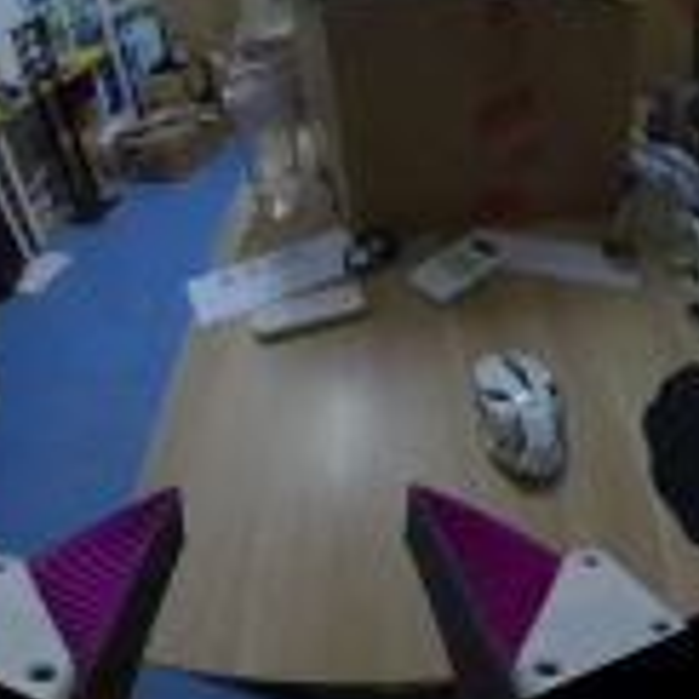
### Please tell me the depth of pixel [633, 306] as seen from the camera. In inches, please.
19.7 in

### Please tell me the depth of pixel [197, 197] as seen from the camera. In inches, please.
93.3 in

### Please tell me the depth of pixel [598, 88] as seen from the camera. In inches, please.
19.9 in

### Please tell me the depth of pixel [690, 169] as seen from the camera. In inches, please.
28.1 in

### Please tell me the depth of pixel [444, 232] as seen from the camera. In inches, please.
24.7 in

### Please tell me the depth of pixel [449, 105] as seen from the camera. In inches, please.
20.0 in

